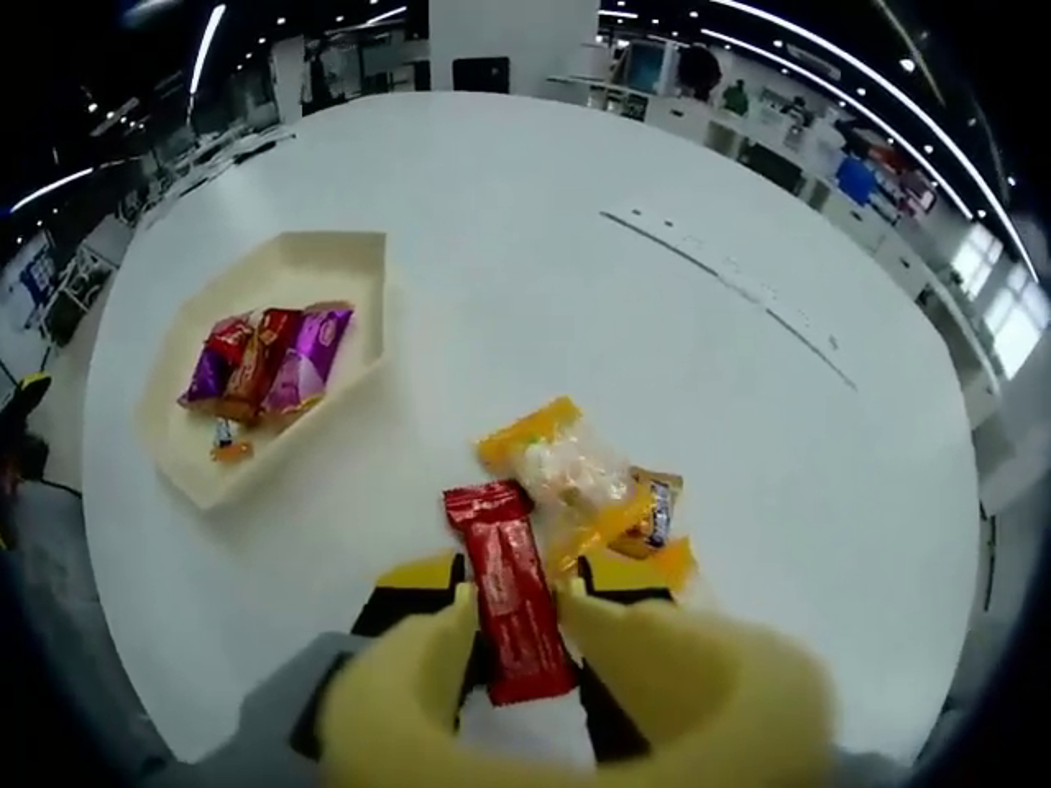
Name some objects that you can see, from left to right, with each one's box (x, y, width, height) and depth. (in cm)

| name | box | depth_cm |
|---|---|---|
| brown candy bar | [215, 309, 87, 115] | 14.6 |
| purple candy packet | [263, 305, 90, 110] | 15.1 |
| yellow clear snack packet | [476, 397, 178, 176] | 14.3 |
| yellow clear snack packet | [609, 466, 74, 92] | 12.7 |

